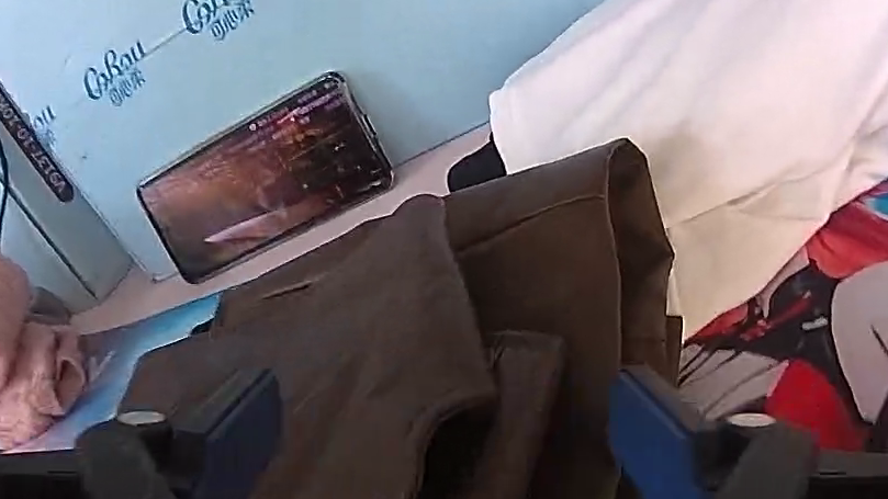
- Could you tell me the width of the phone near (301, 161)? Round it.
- 7 cm
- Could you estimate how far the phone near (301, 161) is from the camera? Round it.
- 48 cm
